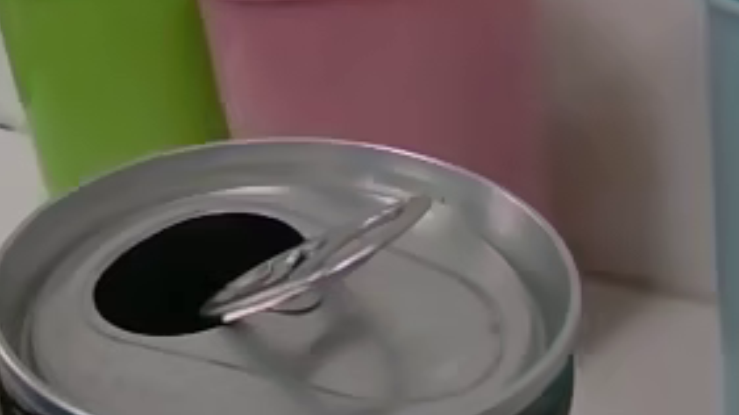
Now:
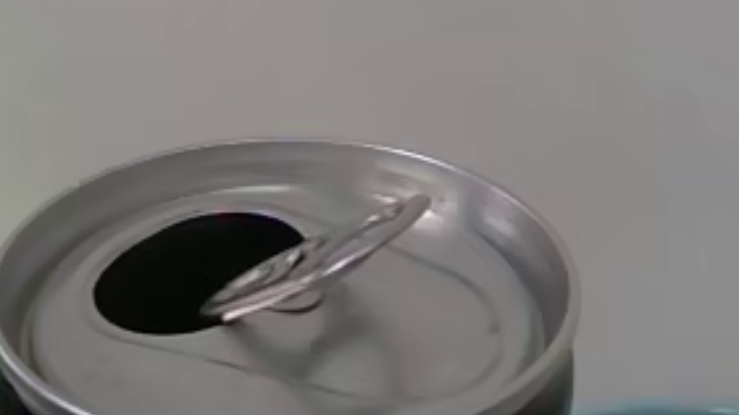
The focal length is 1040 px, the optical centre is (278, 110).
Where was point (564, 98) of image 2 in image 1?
out of view
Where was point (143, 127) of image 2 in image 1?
out of view
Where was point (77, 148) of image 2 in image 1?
out of view
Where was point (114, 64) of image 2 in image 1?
out of view
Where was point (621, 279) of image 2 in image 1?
out of view
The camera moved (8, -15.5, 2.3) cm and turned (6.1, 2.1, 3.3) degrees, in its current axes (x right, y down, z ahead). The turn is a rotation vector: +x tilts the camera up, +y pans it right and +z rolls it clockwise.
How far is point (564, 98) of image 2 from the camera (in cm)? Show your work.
Same point in image 1: out of view, so can't triangulate
Depth ≈ 40.4 cm
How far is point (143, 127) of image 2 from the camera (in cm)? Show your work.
Same point in image 1: out of view, so can't triangulate
Depth ≈ 56.5 cm
